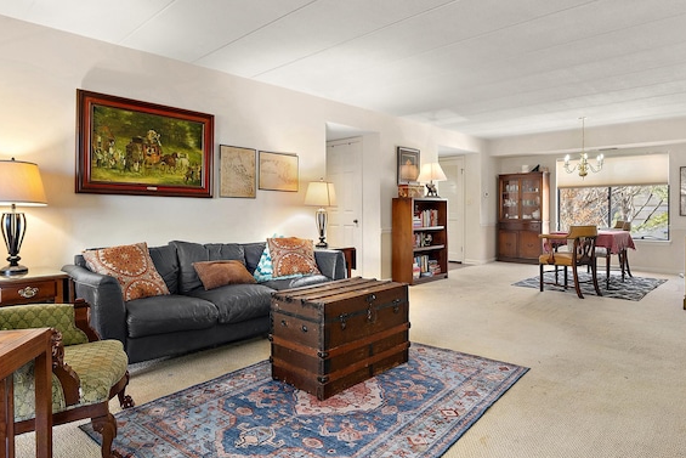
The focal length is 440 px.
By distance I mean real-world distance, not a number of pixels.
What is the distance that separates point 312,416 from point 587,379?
177cm

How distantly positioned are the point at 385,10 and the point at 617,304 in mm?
4141

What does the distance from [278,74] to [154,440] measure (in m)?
3.53

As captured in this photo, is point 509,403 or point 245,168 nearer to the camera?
point 509,403

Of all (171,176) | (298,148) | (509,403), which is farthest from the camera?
(298,148)

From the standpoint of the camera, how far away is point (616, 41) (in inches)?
143

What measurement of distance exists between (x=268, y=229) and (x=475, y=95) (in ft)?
9.67

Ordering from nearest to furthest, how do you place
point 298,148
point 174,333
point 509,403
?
point 509,403 → point 174,333 → point 298,148

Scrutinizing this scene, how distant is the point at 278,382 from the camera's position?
2721mm

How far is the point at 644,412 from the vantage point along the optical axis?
2323 millimetres

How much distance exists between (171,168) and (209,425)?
2536 mm

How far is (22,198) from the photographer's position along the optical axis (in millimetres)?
2863

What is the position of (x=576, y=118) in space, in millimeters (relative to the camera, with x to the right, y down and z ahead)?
(3532, -1674, 6672)

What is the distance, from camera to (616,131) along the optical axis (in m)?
7.21

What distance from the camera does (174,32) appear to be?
135 inches

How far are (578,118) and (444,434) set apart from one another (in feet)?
20.1

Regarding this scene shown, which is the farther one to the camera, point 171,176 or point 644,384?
point 171,176

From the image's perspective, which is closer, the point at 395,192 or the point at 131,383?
the point at 131,383

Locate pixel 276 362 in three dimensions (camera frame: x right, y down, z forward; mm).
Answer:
(-417, 835, 2750)

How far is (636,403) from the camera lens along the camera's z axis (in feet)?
7.97

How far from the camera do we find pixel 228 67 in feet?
13.9

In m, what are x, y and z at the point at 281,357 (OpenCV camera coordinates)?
(-0.38, 0.79, 2.72)

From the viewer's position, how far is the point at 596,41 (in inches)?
144
